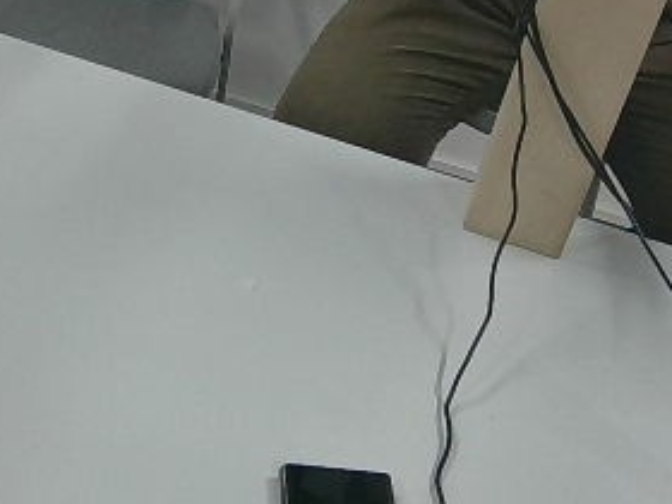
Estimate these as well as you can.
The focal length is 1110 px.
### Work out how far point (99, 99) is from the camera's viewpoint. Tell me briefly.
The depth of point (99, 99) is 106.5 centimetres.

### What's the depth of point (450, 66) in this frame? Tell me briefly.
Point (450, 66) sits 123.7 centimetres from the camera.

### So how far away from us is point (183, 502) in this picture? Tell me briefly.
In camera coordinates, point (183, 502) has a depth of 68.8 centimetres.

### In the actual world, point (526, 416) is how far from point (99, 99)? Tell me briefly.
Point (526, 416) and point (99, 99) sit about 51.2 centimetres from each other.

